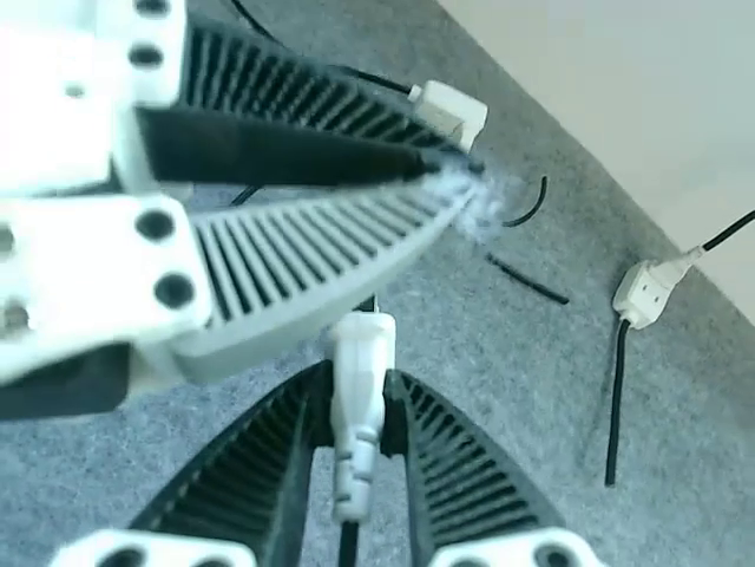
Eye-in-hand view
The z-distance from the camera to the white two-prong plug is 11.7 centimetres.
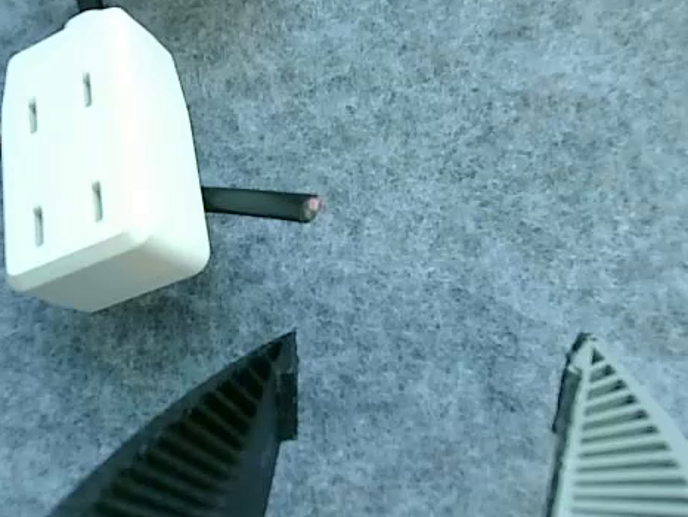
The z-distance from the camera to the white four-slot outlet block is 10.0 centimetres.
